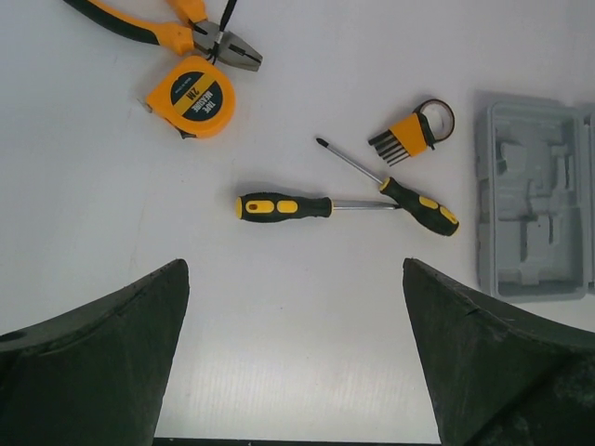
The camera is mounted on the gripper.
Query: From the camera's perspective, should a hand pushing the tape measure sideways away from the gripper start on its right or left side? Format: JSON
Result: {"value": "right"}
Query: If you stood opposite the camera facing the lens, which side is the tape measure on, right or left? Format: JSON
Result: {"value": "right"}
